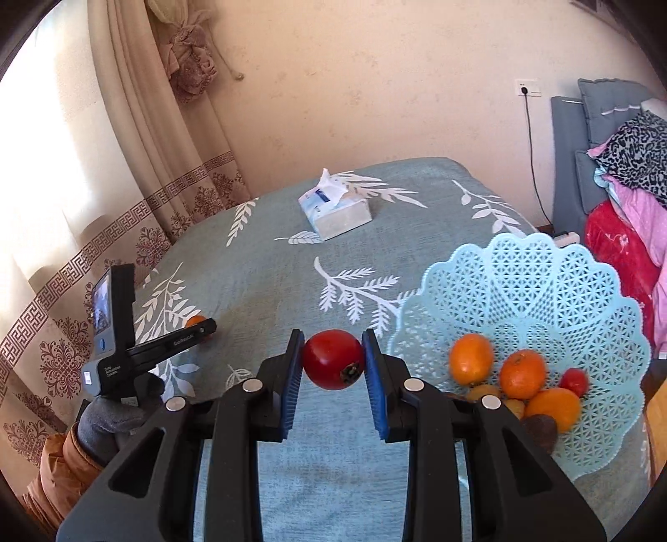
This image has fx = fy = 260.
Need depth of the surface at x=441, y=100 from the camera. 87.9 centimeters.
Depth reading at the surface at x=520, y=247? 18.9 centimeters.
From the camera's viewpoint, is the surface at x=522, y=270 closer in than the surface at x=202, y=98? Yes.
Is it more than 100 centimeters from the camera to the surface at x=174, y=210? No.
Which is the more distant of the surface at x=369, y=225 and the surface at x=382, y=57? The surface at x=382, y=57.
